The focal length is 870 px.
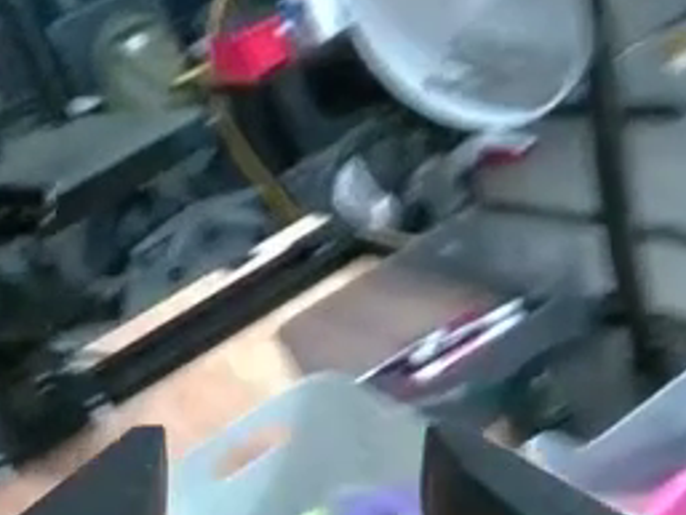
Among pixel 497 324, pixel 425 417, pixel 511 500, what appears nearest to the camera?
pixel 511 500

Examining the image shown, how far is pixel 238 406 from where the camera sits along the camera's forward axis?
721mm

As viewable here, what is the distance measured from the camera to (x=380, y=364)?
694mm

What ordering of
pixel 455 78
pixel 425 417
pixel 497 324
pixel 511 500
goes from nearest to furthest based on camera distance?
pixel 511 500 → pixel 455 78 → pixel 425 417 → pixel 497 324

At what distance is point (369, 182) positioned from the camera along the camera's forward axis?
93.09 inches

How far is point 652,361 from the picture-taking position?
0.535 metres

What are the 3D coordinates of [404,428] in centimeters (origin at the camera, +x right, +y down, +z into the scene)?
(3.3, 9.6, 49.0)

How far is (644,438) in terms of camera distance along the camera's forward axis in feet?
1.527

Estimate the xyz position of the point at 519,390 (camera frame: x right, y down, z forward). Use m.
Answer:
(0.108, 0.085, 0.560)

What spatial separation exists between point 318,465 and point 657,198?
2.421 m

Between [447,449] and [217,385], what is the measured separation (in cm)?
69.0

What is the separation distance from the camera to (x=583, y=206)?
288.3 cm

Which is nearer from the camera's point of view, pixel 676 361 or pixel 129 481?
pixel 129 481

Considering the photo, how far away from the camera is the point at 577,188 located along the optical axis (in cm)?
301.9

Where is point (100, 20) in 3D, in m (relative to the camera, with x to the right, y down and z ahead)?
(-0.997, -0.970, 3.481)

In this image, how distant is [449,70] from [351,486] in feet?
0.868

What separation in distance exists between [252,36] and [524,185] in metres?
1.192

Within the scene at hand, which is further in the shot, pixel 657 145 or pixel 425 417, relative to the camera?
pixel 657 145

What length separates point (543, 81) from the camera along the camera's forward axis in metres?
0.446

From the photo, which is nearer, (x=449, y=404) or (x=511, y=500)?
(x=511, y=500)

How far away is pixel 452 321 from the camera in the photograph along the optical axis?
71.3 cm

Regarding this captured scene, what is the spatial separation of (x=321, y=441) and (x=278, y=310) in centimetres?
32.2

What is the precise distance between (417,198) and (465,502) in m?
2.380
